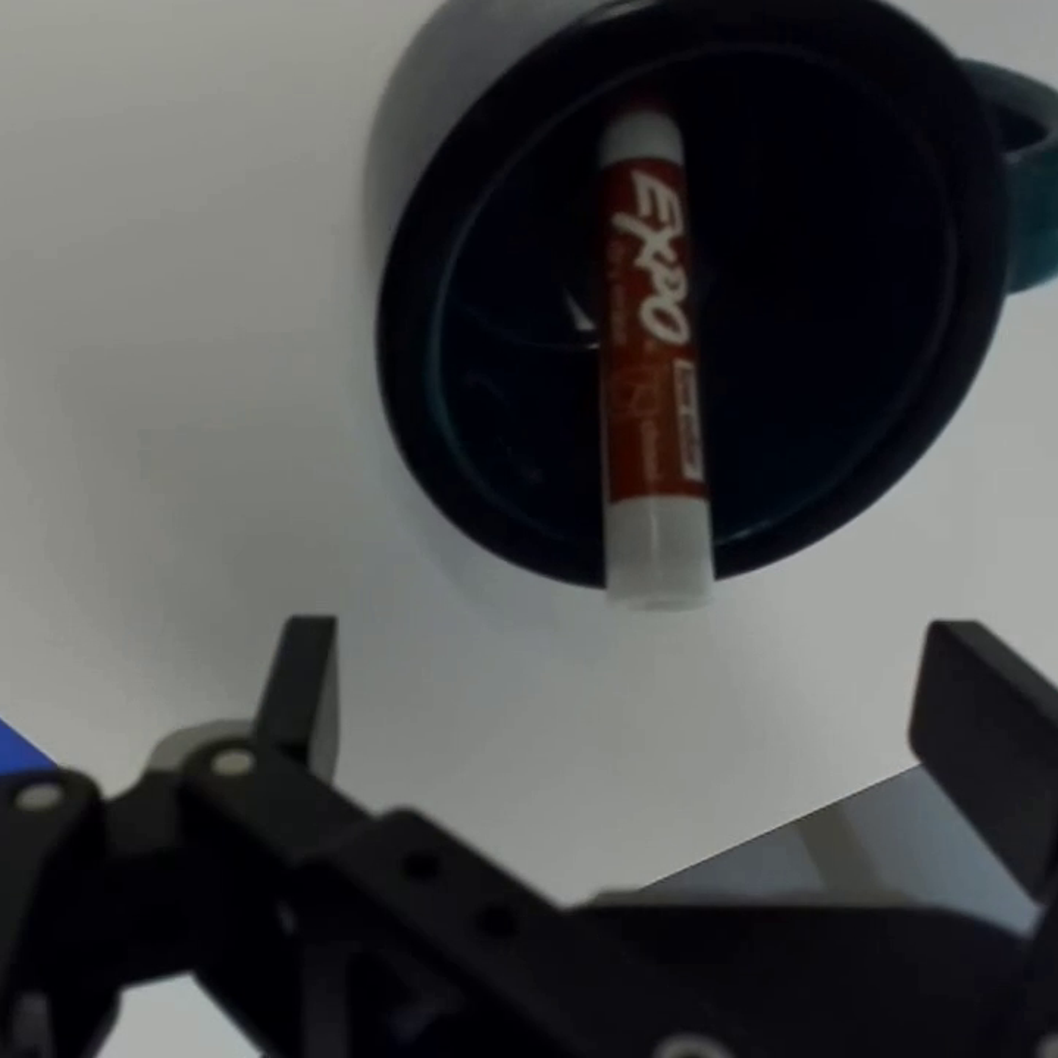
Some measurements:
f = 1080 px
the marker located at (661, 575) real-world length ... 3.6 inches
the marker located at (661, 575) width across ... 0.6 inches
